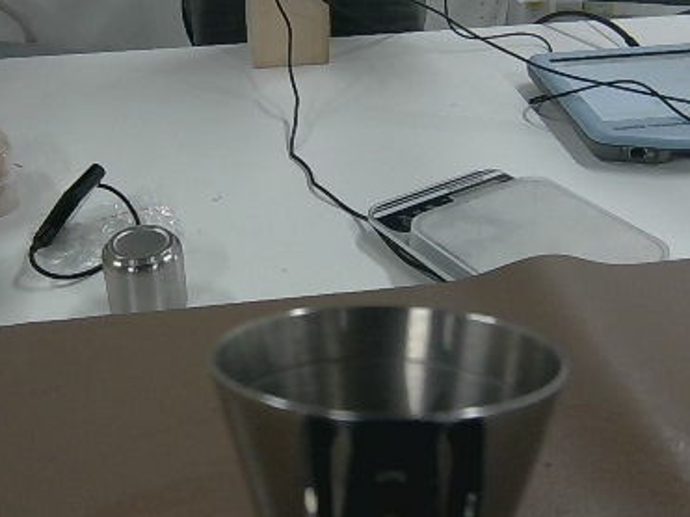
- the steel jigger at (x=389, y=454) depth from viewpoint: 0.184 metres.
- the surface at (x=527, y=188) observed depth: 0.710 metres.
- the surface at (x=676, y=443) depth value: 0.388 metres.
- the surface at (x=354, y=45) depth value: 1.090 metres.
